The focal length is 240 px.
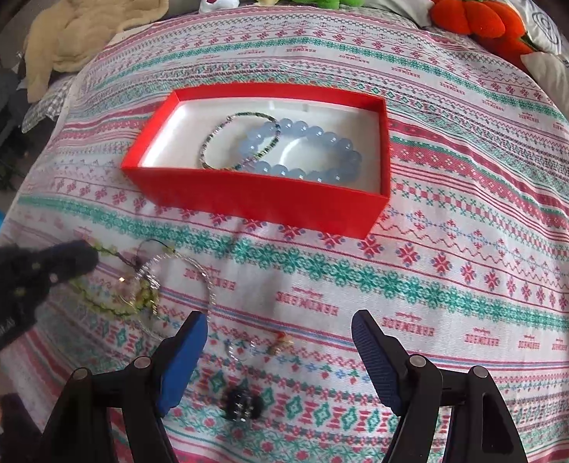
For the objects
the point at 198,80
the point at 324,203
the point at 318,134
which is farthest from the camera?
the point at 198,80

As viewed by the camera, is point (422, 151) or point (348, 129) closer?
point (348, 129)

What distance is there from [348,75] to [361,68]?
30 mm

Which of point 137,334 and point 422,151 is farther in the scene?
point 422,151

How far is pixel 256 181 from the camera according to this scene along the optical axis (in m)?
0.127

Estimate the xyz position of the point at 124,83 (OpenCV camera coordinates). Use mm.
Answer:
(-252, -245, 262)

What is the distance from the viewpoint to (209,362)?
0.134 meters

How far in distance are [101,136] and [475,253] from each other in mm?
427

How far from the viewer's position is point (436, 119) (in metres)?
0.203

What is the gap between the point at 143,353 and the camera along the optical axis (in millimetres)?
137

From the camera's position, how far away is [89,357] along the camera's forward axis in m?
0.126

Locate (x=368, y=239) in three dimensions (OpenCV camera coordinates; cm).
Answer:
(6.1, 0.5, 16.4)

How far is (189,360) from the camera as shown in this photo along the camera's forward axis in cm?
8.0

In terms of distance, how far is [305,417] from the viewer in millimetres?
112

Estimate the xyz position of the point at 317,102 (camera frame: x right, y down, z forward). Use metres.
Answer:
(0.026, -0.101, 0.165)

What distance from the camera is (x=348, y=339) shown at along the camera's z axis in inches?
5.32

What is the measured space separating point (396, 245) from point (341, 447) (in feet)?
0.473

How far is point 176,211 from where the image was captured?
18.5 cm

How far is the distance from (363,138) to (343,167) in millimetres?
32

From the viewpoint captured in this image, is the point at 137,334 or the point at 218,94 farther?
the point at 218,94

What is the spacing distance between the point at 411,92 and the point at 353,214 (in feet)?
0.736

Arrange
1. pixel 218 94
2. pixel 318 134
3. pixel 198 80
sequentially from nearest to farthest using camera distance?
pixel 318 134, pixel 218 94, pixel 198 80

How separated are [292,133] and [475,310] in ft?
0.622
